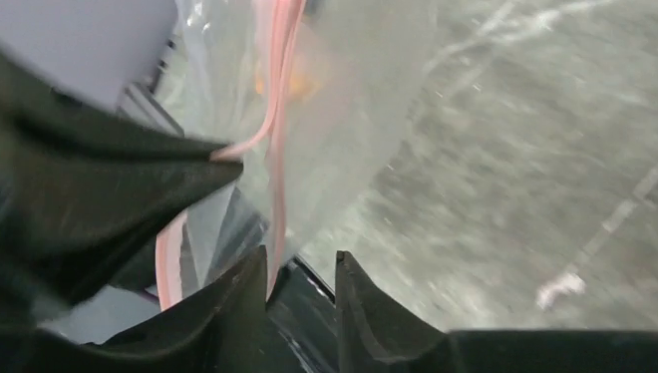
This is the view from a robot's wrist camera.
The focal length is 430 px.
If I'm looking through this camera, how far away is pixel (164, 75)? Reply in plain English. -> About 56.6 centimeters from the camera.
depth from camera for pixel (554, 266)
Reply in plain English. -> 28.4 centimeters from the camera.
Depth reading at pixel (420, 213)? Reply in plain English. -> 34.1 centimeters from the camera.
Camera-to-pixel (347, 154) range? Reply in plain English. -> Depth: 38.6 centimeters.
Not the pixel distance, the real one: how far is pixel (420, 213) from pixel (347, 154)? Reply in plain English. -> I'd say 8.7 centimeters.
